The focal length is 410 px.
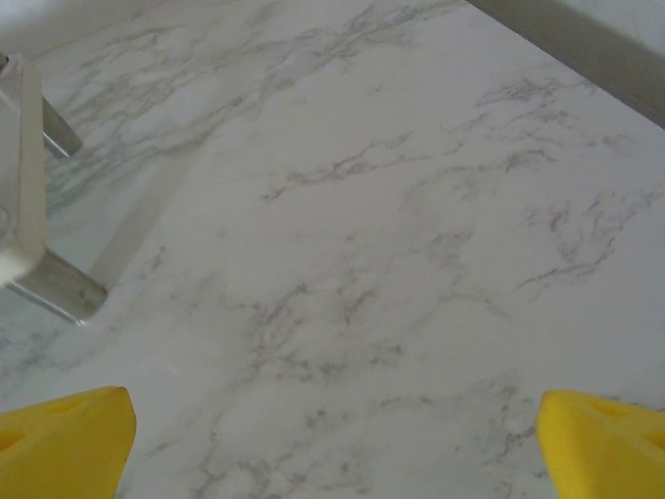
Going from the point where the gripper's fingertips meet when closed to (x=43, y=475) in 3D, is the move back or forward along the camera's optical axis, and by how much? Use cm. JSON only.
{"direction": "back", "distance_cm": 2.6}

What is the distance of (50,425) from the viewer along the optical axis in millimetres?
72

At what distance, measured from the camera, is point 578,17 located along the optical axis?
0.286 metres

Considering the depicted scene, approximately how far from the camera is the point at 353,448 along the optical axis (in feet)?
0.513

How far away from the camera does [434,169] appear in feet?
0.738

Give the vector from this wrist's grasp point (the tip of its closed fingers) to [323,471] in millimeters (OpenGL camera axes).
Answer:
(-4, -47, -61)

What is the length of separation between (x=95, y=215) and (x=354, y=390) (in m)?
0.208

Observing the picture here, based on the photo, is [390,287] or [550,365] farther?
[390,287]

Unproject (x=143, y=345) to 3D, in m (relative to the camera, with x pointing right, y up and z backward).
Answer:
(-0.094, -0.046, -0.202)

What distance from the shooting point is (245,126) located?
283 millimetres

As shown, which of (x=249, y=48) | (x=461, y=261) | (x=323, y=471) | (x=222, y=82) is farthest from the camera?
(x=249, y=48)

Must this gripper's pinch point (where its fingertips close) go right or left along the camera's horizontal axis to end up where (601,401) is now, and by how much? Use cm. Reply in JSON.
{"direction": "right", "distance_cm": 5.4}

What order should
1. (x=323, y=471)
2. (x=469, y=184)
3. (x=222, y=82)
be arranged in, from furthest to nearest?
1. (x=222, y=82)
2. (x=469, y=184)
3. (x=323, y=471)

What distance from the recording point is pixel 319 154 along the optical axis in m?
0.252

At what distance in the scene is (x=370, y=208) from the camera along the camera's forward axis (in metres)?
0.220

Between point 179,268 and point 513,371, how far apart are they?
0.567 feet

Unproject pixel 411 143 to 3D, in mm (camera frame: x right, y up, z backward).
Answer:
(47, 64, -240)

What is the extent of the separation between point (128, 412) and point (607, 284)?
0.181 metres

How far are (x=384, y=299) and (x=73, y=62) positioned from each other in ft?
1.354

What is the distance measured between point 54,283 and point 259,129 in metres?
0.154

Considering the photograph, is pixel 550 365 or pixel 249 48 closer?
pixel 550 365

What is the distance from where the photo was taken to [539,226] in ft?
0.630

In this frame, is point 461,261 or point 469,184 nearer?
point 461,261

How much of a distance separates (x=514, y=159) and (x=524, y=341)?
0.336ft

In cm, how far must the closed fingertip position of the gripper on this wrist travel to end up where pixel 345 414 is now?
7.7

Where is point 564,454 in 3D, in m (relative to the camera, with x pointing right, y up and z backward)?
(0.048, -0.042, -0.084)

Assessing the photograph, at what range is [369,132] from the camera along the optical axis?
0.253 meters
